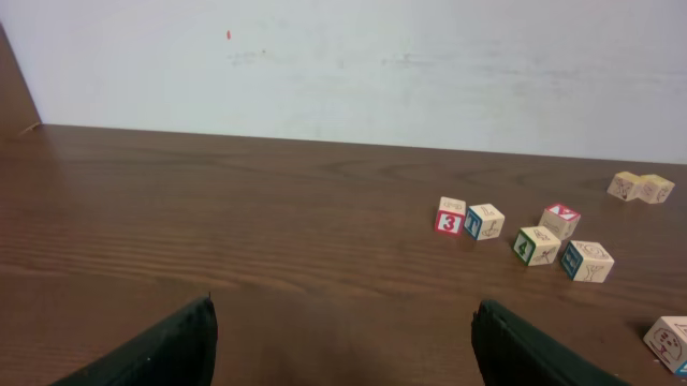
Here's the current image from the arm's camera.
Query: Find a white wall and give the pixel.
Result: column 344, row 64
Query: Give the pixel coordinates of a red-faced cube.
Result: column 561, row 220
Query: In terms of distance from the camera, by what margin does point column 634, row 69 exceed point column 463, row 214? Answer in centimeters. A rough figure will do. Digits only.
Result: 15
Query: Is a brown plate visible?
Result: no
